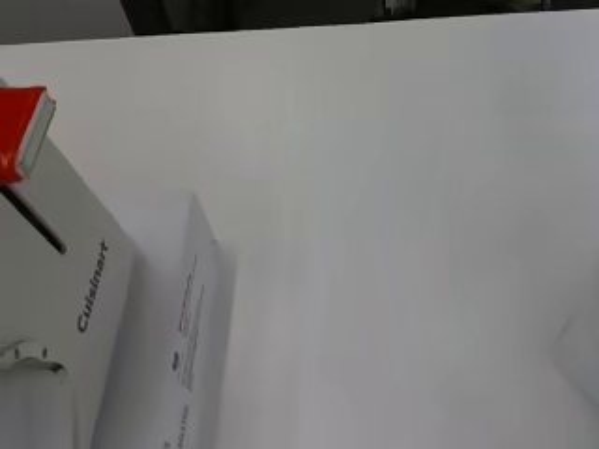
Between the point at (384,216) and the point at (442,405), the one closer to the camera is the point at (442,405).
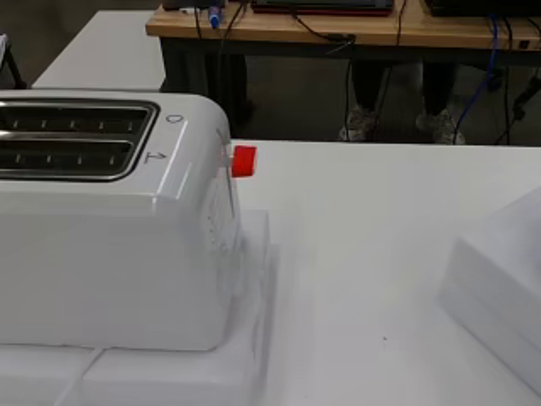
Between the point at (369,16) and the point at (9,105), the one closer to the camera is the point at (9,105).
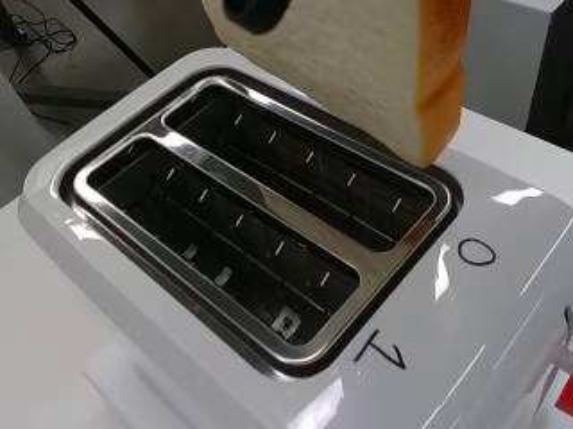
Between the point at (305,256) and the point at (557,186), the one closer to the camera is the point at (305,256).
